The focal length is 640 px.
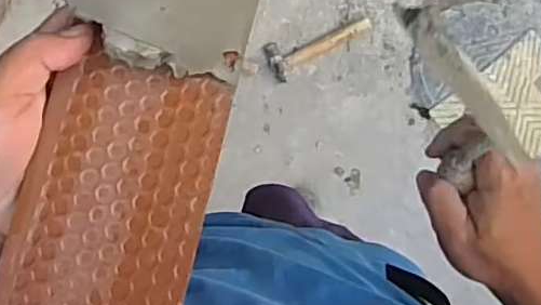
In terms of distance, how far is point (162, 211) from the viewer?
1.035 feet

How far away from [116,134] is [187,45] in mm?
56

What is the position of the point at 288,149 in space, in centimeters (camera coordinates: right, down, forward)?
(4.1, -0.9, 153.2)

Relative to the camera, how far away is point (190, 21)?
307mm

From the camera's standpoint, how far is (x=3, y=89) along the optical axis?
0.924 feet

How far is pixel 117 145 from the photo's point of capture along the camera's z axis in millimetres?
315

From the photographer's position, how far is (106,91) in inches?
12.41

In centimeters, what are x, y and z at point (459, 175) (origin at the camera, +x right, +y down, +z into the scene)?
(12.8, 1.5, 44.7)

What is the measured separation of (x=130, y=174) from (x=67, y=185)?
0.099 feet

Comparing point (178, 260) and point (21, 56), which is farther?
point (178, 260)

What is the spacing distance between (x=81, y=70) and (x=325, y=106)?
125.3 centimetres

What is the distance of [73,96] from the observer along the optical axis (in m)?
0.313

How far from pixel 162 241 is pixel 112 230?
0.024m

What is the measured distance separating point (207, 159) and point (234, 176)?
1.180 m

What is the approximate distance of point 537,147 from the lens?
1542 mm

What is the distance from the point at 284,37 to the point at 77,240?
123.5 centimetres

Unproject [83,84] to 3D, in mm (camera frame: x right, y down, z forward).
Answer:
(-93, -34, 314)

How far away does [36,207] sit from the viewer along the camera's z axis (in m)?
0.305

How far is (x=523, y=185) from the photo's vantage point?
43.8 cm
